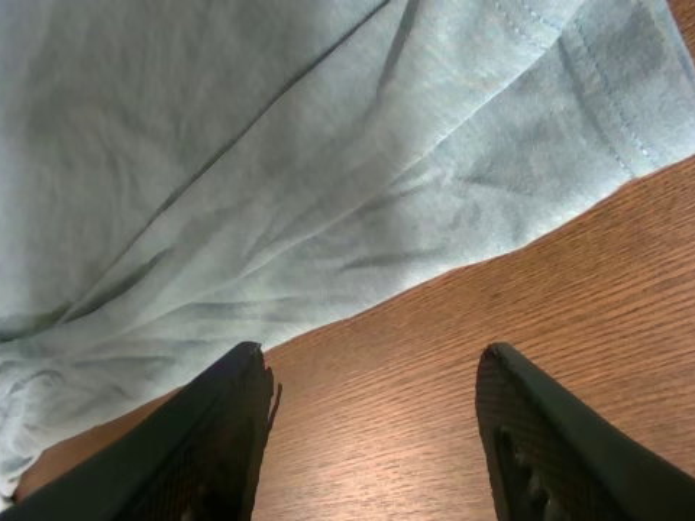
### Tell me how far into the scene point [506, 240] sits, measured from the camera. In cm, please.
15.6 cm.

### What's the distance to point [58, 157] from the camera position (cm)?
25.8 cm.

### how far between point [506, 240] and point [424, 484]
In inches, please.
4.7 in.

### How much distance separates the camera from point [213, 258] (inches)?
8.8 in.

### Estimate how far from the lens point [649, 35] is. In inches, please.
4.7 in.

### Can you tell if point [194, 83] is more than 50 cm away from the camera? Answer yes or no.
No.

